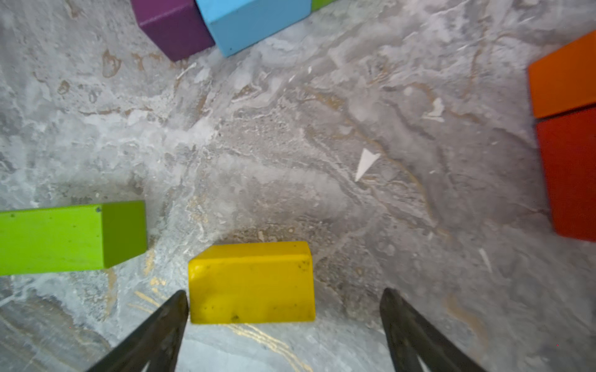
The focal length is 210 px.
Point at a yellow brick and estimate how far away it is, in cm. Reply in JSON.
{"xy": [250, 282], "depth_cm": 9.1}
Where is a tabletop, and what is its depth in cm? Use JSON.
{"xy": [290, 145], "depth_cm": 12.4}
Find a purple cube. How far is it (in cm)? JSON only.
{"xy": [174, 29], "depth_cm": 10.8}
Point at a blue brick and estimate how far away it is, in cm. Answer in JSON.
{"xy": [254, 23], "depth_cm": 11.2}
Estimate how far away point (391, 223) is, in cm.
12.0
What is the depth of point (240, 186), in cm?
12.5
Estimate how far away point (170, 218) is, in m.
0.126
